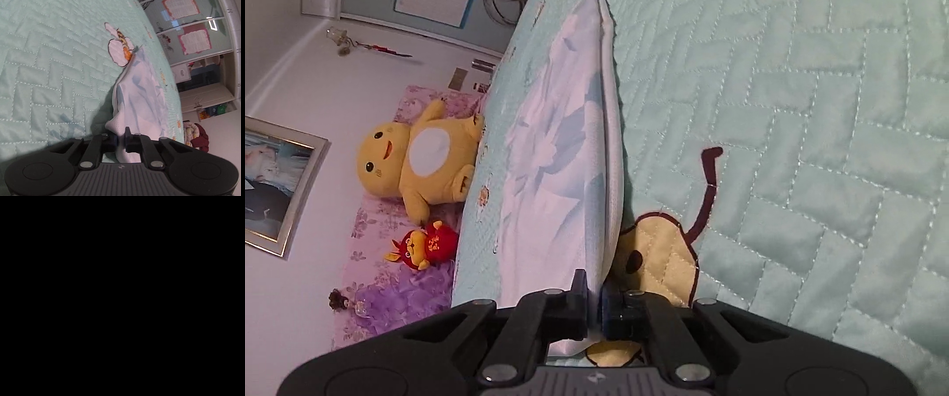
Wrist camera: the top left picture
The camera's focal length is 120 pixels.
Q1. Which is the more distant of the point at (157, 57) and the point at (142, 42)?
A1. the point at (157, 57)

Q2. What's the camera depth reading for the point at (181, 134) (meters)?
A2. 0.925 m

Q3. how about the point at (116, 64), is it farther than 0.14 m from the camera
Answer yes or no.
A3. yes

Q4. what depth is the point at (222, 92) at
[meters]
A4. 2.214 m

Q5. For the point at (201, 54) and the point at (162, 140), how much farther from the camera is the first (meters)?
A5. 1.708 m

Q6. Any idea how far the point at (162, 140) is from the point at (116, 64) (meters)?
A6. 0.160 m

